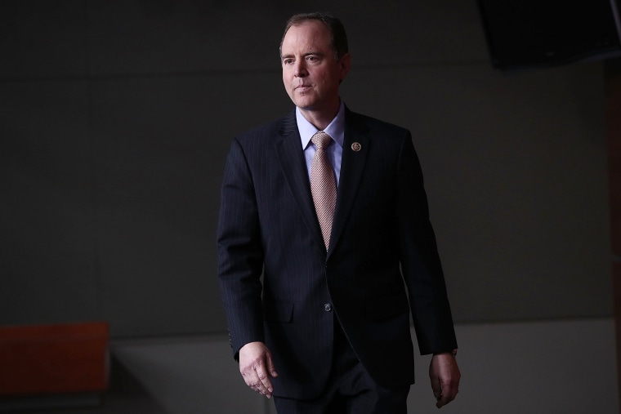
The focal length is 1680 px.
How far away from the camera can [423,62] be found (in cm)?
905

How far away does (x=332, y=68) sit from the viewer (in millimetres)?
4125

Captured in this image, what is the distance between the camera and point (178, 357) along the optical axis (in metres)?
8.98

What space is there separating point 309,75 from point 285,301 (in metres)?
0.56

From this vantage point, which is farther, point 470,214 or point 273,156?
point 470,214

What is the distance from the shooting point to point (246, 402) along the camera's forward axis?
8.97m

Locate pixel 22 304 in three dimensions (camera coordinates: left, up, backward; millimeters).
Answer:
(1532, -521, -8953)

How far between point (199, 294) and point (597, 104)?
7.82ft

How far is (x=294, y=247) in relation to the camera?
4.11 meters

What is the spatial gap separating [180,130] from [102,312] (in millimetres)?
1059

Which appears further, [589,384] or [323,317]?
[589,384]

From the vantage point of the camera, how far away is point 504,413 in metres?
9.05

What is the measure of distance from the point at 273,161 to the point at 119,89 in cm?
486

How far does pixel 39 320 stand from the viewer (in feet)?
29.4

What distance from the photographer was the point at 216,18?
893 centimetres

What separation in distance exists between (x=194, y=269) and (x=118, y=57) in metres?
1.19

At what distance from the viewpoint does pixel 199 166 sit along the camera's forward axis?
29.4 feet

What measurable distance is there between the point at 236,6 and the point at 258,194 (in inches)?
191

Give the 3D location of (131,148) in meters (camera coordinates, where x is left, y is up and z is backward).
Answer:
(0.95, 0.31, -8.95)

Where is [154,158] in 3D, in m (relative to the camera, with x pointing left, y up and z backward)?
(0.83, 0.26, -8.95)

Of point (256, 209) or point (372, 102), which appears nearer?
point (256, 209)
